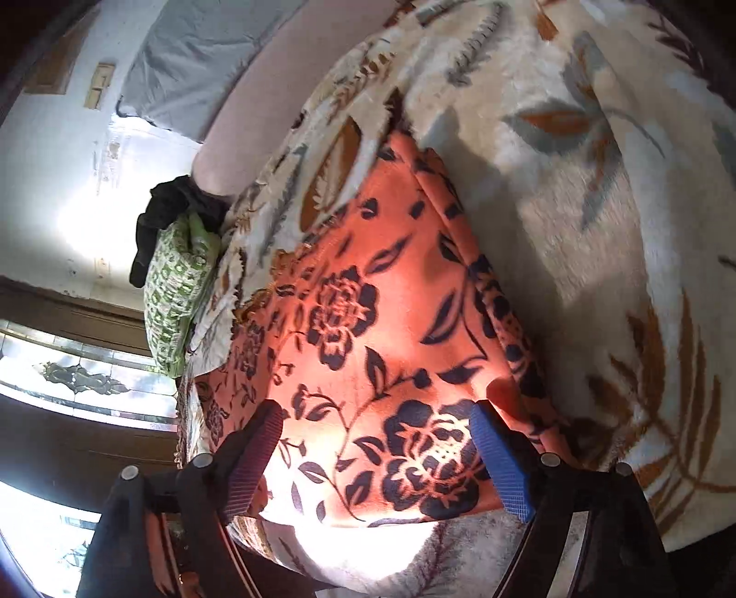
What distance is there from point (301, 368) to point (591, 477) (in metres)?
0.209

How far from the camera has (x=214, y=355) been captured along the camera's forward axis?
0.540 metres

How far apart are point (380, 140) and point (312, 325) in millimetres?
206

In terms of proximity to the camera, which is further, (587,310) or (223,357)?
(223,357)

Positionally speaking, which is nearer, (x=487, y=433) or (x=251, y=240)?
(x=487, y=433)

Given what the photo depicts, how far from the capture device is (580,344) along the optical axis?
10.4 centimetres

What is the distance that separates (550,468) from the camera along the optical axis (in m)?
0.066

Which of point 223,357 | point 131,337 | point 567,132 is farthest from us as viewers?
point 131,337

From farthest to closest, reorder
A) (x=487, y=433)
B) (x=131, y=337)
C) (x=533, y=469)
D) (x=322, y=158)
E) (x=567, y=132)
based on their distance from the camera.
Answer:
(x=131, y=337) → (x=322, y=158) → (x=567, y=132) → (x=487, y=433) → (x=533, y=469)

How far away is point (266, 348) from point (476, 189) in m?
0.249

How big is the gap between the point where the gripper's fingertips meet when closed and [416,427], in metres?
0.028

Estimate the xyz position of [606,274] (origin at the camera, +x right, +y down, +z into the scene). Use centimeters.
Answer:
(10.8, -2.3, 9.7)

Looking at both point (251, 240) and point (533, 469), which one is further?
point (251, 240)

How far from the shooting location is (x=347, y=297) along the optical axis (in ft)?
0.664

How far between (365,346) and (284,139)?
545mm

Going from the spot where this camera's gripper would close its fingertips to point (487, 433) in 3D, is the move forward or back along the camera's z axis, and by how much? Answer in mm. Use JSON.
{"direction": "back", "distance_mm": 37}

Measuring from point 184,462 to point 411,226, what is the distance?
94.1cm

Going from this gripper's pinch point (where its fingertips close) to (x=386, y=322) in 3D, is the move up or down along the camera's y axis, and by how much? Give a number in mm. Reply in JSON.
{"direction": "up", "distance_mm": 37}

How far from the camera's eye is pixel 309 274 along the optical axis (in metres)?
0.258

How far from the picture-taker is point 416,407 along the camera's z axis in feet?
0.459

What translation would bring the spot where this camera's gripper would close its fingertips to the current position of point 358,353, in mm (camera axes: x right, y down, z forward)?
(-11, -18, 52)

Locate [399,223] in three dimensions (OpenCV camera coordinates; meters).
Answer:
(0.017, -0.066, 0.179)

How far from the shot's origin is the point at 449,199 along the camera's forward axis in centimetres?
14.7

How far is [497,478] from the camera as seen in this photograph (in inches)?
3.15

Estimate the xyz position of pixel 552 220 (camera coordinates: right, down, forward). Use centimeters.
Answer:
(9.5, -5.5, 12.1)

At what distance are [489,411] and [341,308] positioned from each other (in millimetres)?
132

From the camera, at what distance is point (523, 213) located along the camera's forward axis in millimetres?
135
